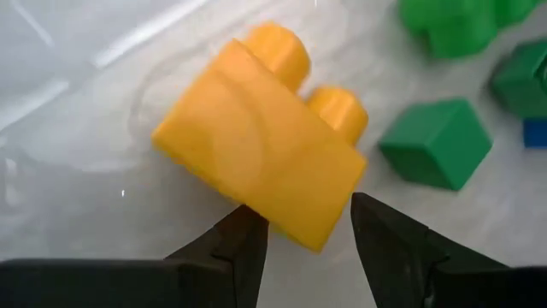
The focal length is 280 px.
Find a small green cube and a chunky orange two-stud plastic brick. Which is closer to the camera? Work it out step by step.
Small green cube: pixel (436, 145), depth ≈ 11.2 cm
Chunky orange two-stud plastic brick: pixel (285, 158), depth ≈ 9.2 cm
Comparison: 9.2 < 11.2
Answer: chunky orange two-stud plastic brick
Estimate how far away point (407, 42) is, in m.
0.147
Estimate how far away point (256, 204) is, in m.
0.087
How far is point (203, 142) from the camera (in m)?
0.081
